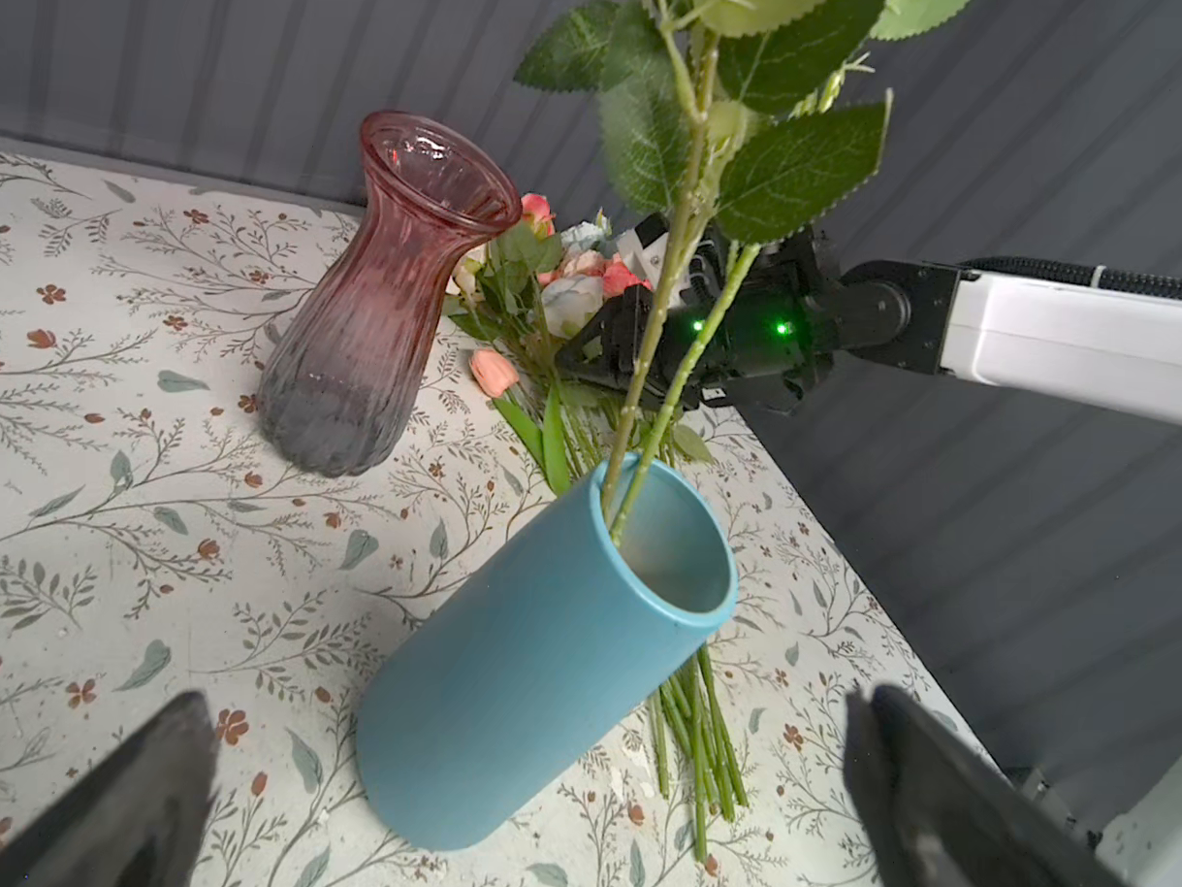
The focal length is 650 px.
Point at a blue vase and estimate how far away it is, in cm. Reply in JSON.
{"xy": [563, 632], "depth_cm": 24.3}
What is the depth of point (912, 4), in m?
0.20
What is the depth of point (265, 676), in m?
0.35
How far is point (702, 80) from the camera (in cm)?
17.3
